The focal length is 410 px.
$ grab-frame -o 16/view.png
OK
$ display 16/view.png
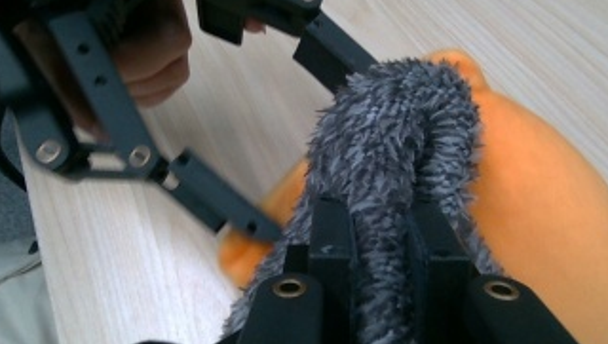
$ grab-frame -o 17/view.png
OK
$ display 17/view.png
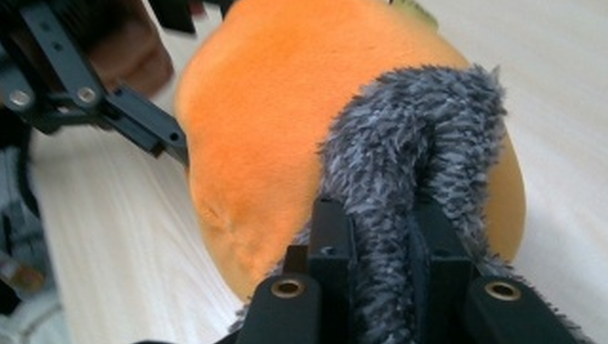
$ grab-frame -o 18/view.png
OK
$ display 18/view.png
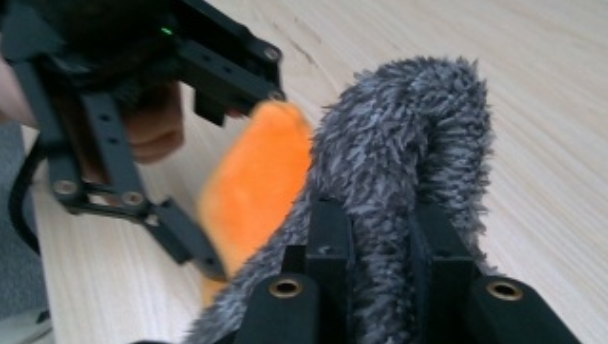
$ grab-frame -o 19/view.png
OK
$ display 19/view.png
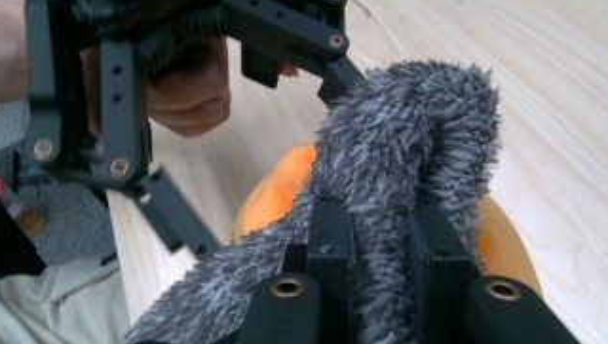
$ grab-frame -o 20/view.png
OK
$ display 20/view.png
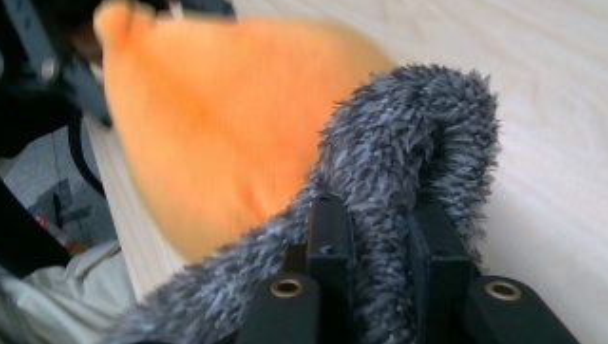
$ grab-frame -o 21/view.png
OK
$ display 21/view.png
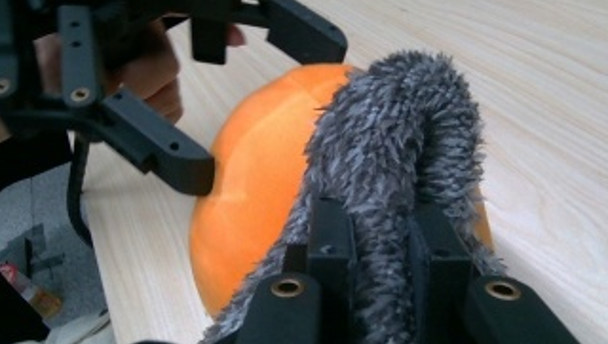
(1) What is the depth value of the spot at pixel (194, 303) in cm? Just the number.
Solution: 24.9
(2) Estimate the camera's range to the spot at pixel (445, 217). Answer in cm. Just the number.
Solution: 8.5
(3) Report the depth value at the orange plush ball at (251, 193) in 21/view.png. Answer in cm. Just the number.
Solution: 12.9
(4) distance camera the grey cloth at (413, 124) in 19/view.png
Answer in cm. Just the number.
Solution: 9.8
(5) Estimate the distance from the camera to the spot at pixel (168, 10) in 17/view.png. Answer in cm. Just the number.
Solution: 21.0
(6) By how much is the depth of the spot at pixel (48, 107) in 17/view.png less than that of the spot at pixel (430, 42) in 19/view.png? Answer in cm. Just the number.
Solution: 18.7
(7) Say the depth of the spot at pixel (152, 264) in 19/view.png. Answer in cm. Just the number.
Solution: 26.3
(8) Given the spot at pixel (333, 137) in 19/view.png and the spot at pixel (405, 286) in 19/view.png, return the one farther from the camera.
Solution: spot at pixel (333, 137) in 19/view.png
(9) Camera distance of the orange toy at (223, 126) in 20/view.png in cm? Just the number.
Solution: 14.7
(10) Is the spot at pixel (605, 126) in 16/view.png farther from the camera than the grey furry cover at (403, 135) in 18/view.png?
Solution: Yep.
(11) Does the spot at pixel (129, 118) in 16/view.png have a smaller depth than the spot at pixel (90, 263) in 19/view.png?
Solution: Yep.
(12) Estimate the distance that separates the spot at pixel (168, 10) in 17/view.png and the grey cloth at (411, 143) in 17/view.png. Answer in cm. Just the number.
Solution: 16.5
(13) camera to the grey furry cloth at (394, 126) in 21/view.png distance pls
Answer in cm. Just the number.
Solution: 9.7
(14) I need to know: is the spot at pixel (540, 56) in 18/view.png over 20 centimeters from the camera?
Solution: Yep.
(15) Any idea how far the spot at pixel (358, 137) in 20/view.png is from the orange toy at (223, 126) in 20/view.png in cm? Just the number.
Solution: 6.1
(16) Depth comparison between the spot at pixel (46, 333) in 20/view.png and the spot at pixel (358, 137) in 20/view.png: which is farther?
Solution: spot at pixel (46, 333) in 20/view.png
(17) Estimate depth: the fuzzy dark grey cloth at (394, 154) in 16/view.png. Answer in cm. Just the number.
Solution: 9.5
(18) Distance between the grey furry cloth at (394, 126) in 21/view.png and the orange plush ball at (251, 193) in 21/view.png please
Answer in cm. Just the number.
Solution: 5.2
